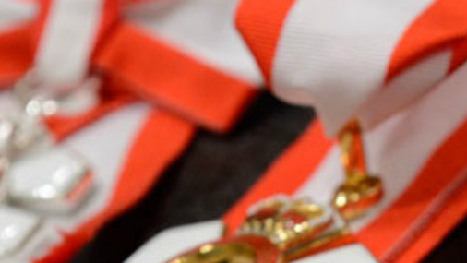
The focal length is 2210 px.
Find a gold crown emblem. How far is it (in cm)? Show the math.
Location: (293, 224)
Endpoints: (245, 220), (346, 228)
Size in the image = √((346 - 245)² + (228 - 220)²) = 101 px
Real size ≈ 1.7 cm
Distance from the camera = focal length × real size / size in the image = 2210 × 1.7 / 101 = 37.2 cm
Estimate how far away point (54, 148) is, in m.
0.43
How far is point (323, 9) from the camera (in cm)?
37.7
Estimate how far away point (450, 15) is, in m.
0.37
